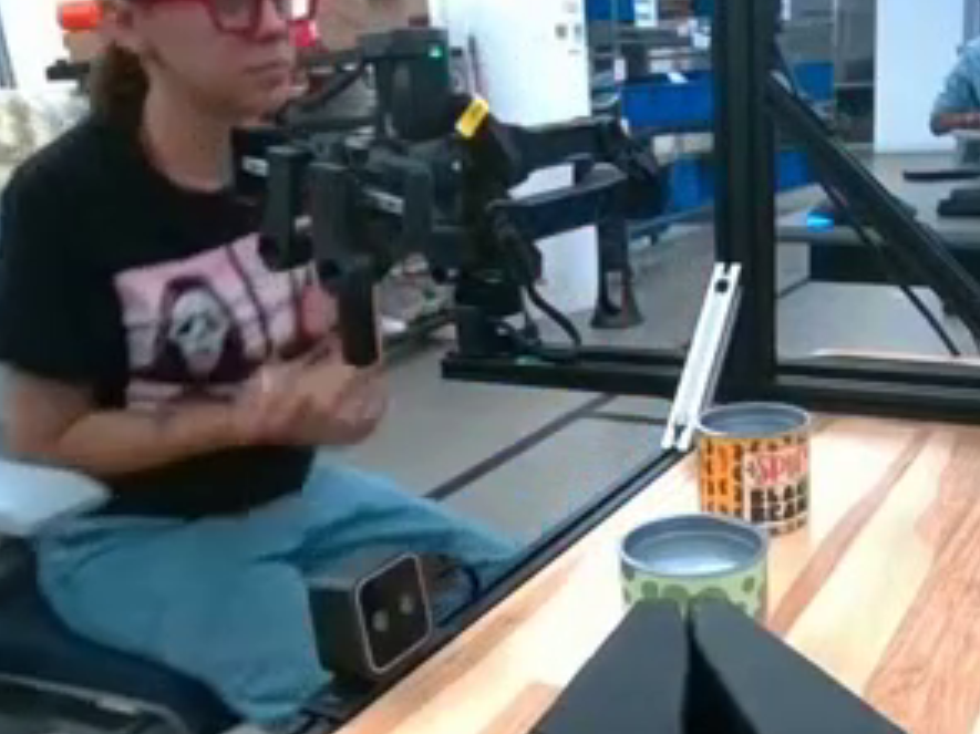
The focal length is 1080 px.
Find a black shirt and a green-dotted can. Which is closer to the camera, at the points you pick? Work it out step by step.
Black shirt: pixel (144, 310), depth ≈ 91.1 cm
Green-dotted can: pixel (689, 556), depth ≈ 43.6 cm
Compare the depths: 43.6 < 91.1
Answer: green-dotted can
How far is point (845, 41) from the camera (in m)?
4.249
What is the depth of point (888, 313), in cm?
107.4
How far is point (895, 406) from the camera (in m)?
0.770
